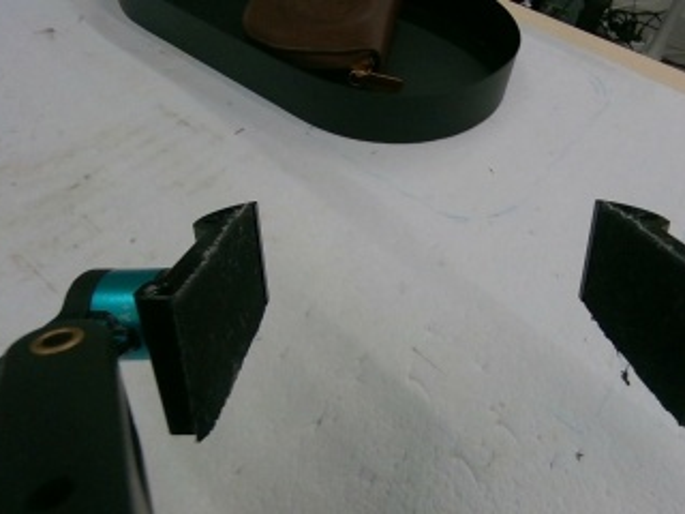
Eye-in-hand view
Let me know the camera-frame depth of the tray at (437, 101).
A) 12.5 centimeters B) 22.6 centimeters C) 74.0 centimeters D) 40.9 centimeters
B

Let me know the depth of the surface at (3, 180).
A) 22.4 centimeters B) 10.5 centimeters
A

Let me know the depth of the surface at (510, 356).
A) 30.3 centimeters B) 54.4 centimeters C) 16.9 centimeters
C

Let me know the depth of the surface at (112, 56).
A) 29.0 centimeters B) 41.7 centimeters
A

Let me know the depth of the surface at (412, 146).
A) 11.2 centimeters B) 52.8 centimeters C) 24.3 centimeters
C

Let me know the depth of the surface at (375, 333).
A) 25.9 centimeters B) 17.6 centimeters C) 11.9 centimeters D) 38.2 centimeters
B

